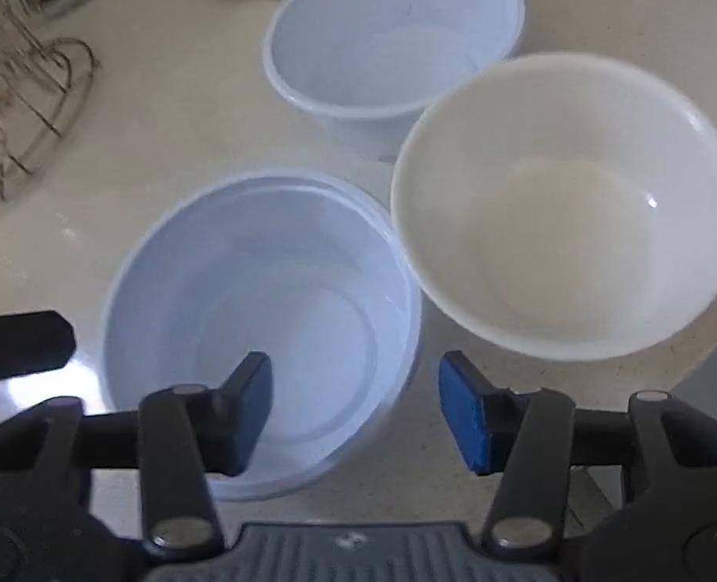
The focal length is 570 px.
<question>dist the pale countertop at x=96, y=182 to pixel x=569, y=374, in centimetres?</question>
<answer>25.8 cm</answer>
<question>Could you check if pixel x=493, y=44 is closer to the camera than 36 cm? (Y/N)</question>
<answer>Y</answer>
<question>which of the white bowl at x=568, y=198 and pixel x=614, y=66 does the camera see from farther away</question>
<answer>the white bowl at x=568, y=198</answer>
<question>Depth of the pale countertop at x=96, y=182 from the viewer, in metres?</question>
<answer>0.293 m</answer>
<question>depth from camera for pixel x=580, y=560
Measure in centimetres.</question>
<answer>5.4 cm</answer>
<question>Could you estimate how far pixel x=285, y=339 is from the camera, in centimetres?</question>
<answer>19.6 cm</answer>
